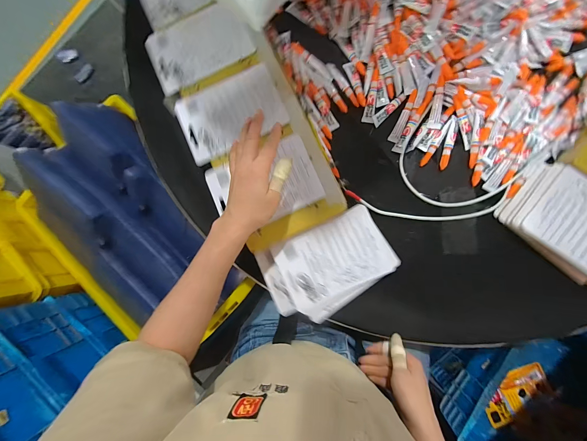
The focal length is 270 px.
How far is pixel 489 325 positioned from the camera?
417 millimetres

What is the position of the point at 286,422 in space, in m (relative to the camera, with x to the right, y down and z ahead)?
(-0.005, 0.152, 0.200)

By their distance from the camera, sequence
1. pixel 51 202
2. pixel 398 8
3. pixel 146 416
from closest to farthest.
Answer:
pixel 146 416
pixel 398 8
pixel 51 202

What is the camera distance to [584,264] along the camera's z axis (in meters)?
0.385

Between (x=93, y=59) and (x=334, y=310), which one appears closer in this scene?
(x=334, y=310)

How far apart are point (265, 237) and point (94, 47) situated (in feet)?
5.907

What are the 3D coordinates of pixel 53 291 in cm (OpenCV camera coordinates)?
(-51.3, 15.1, 56.8)

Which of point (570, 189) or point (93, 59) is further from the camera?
point (93, 59)

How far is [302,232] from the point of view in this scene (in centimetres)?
42.1

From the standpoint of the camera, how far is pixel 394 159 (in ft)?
1.452

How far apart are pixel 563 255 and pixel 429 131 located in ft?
0.866

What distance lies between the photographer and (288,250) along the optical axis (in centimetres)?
42.5

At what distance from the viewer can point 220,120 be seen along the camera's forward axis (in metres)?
0.430

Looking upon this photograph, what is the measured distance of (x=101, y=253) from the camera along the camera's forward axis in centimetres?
58.7

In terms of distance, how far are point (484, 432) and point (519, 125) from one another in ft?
2.408

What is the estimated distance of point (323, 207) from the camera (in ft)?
1.352

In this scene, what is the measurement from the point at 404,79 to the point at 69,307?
79.1cm

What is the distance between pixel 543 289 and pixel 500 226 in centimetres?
11.6

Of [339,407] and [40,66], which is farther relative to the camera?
[40,66]

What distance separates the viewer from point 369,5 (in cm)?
44.3

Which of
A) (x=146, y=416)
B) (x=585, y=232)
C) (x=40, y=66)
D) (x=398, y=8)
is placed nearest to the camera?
(x=146, y=416)

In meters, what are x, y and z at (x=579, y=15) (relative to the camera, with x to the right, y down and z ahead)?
(0.459, -0.328, 0.427)

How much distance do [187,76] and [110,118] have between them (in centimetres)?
28.4
